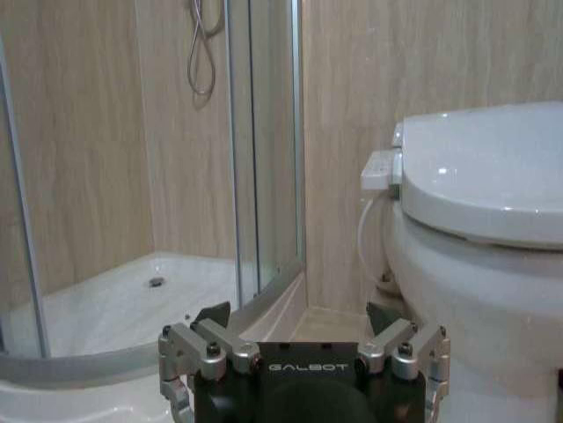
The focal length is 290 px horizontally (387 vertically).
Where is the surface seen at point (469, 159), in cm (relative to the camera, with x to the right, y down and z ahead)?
(35.6, -8.2, 54.4)

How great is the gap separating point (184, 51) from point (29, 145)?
0.67 meters

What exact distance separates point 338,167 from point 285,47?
416 millimetres

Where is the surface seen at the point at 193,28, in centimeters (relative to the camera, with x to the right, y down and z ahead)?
(-41.4, -64.9, 131.2)

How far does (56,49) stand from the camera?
1.11 metres

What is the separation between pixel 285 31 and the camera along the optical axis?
3.694 feet

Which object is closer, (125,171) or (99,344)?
(99,344)

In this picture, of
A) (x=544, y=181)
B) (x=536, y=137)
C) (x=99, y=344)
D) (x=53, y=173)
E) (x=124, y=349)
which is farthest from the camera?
(x=53, y=173)

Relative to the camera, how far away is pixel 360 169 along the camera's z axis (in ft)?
3.68

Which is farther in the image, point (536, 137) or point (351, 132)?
point (351, 132)

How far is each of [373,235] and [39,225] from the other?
4.147ft

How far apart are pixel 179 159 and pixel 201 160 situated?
135 mm

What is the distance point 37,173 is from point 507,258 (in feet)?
4.58

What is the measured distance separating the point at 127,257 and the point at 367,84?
1.25 m

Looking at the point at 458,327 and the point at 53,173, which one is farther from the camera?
the point at 53,173

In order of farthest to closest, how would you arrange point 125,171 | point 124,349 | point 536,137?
point 125,171
point 124,349
point 536,137

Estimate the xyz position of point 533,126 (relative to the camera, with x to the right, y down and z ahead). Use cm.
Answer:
(52.6, -14.2, 59.7)

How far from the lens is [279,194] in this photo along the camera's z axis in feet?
3.70

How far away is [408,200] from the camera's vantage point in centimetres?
55.3

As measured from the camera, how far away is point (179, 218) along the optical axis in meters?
1.46

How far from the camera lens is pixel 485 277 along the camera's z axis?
1.402 feet

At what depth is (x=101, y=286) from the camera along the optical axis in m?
1.24

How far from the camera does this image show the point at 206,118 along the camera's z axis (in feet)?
4.39
